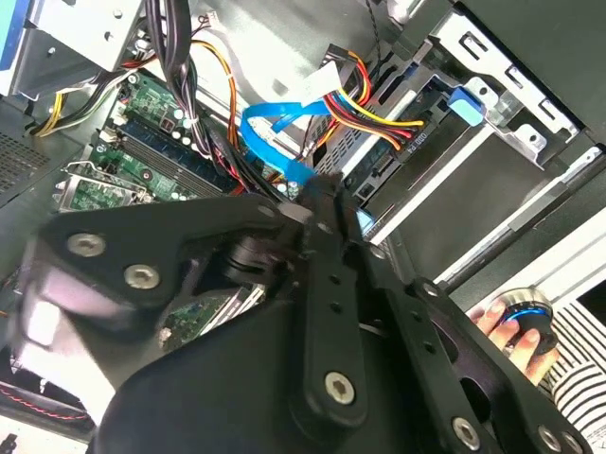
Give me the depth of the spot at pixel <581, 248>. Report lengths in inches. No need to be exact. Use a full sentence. Seen from the camera, the spot at pixel <581, 248> lies at a depth of 16in.
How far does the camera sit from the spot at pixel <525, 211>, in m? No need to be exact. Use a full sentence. The z-distance from the camera to the spot at pixel <525, 211> is 0.19m.
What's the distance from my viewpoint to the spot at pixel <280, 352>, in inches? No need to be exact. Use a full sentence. In camera coordinates, the spot at pixel <280, 352> has a depth of 3in.
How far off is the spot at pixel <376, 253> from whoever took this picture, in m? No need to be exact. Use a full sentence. The distance between the lens and the spot at pixel <376, 253> is 0.13m.
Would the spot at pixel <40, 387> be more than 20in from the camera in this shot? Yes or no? no
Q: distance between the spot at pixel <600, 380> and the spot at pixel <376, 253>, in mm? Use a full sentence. The direct distance between the spot at pixel <600, 380> and the spot at pixel <376, 253> works out to 653mm.
